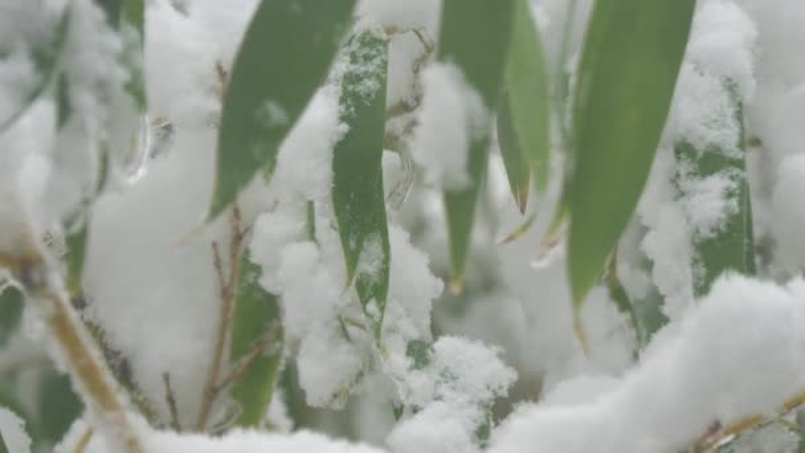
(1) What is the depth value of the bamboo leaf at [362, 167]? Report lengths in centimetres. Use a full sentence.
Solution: The depth of the bamboo leaf at [362, 167] is 50.5 centimetres.
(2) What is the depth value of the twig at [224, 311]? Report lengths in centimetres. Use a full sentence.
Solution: The depth of the twig at [224, 311] is 52.6 centimetres.
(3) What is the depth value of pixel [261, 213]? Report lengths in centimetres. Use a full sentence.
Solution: The depth of pixel [261, 213] is 53.6 centimetres.
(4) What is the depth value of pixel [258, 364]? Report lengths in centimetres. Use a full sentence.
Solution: The depth of pixel [258, 364] is 53.2 centimetres.
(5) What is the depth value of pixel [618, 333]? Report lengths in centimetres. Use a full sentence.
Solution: The depth of pixel [618, 333] is 56.2 centimetres.
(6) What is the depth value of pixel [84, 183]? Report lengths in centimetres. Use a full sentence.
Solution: The depth of pixel [84, 183] is 39.9 centimetres.
